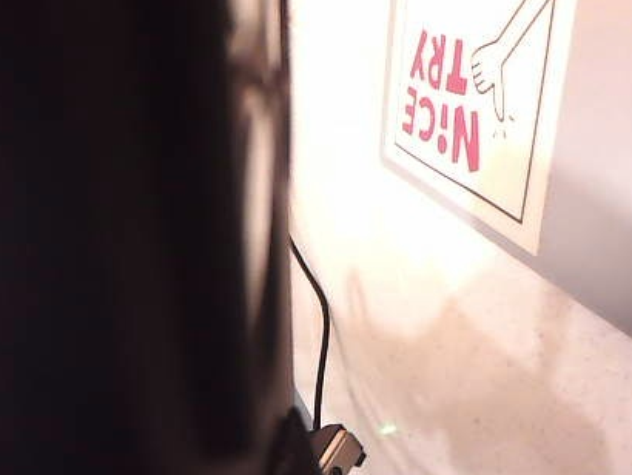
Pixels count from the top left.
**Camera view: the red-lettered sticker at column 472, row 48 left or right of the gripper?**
right

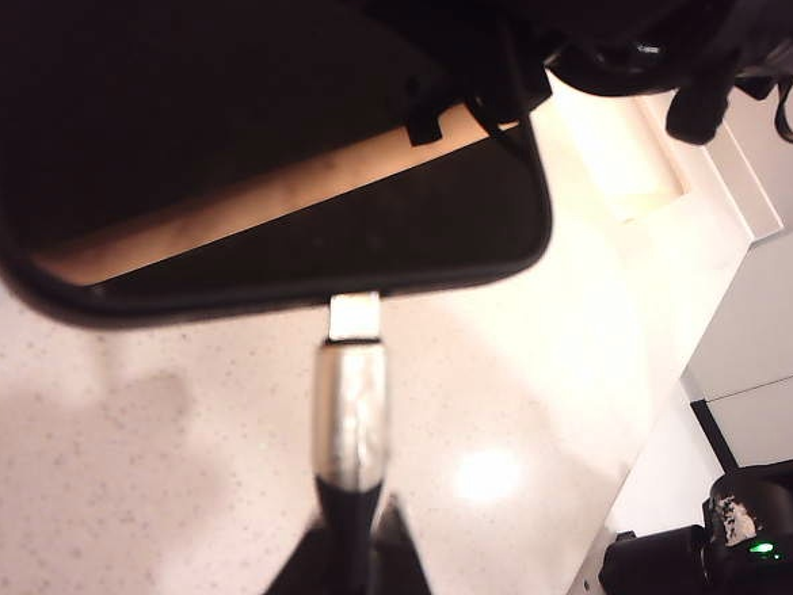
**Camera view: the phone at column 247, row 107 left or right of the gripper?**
left

